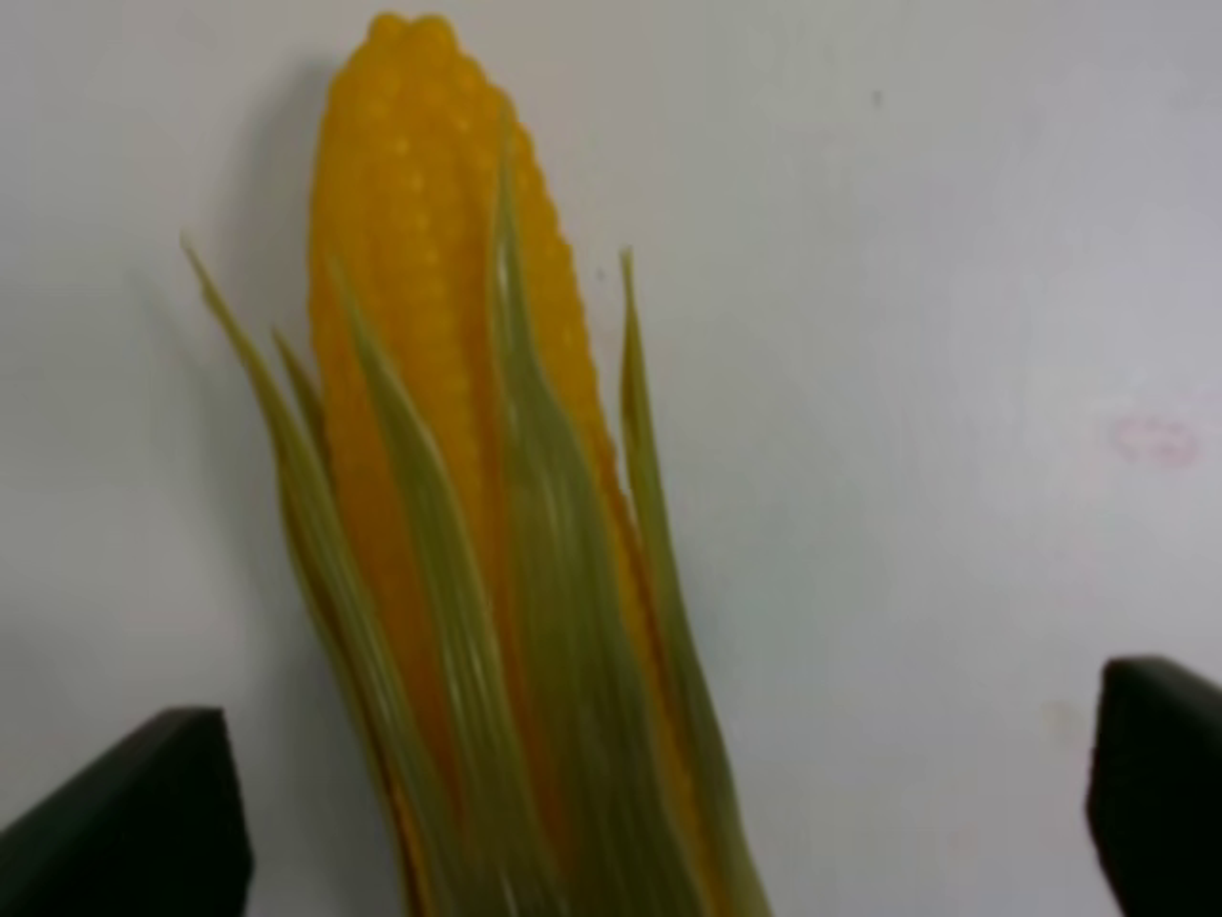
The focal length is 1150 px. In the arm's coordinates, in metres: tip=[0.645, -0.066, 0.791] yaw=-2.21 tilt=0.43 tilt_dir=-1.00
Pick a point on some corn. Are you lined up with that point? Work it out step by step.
Corn: at (485, 554)
Spot straight below the gripper: (630, 717)
Gap right in the picture ≈ -0.017 m
Gap up in the picture ≈ 0.019 m
Picture right, in the arm's axes = (cos(yaw), sin(yaw)) = (cos(-2.21), sin(-2.21)) = (-0.597, -0.803)
Picture up, in the arm's axes = (-sin(yaw), cos(yaw)) = (0.803, -0.597)
Move = gap right × picture right + gap up × picture up = -0.017 × (-0.597, -0.803) + 0.019 × (0.803, -0.597) = (0.025, 0.002) m
New position = tip + move = (0.645, -0.066) + (0.025, 0.002) = (0.670, -0.064) m
Length of the move = √(0.025² + 0.002²) = 0.025 m
Lined up (within 0.02 m)? 0.025 ≥ 0.02, so no
